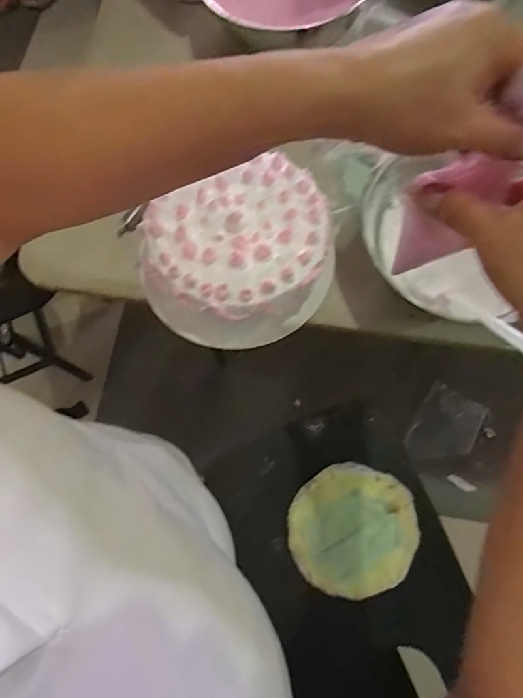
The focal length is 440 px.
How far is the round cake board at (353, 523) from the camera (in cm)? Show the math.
Opposite edges: (353, 462), (353, 601)
Physical span ≈ 18.3 cm
Span in pixels = 601 - 462 = 139 px
Depth = focal length * physical span / span in pixels = 440 * 18.3 / 139 = 57.9 cm
